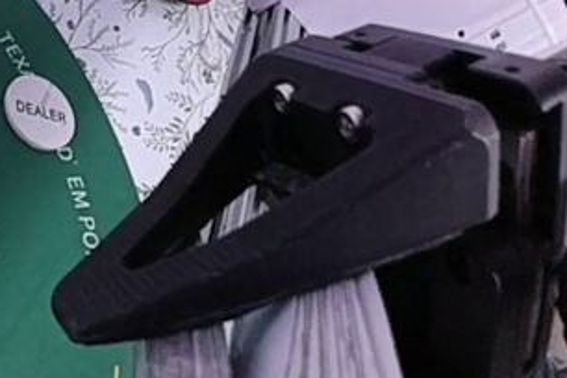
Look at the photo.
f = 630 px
Q1. To drag the white DEALER disc toward the centre of the photo, which way should it be pulled, left or right?
A1. right

Q2. Should a planner that only sees the right half of the picture be able to grasp the white DEALER disc?
A2. no

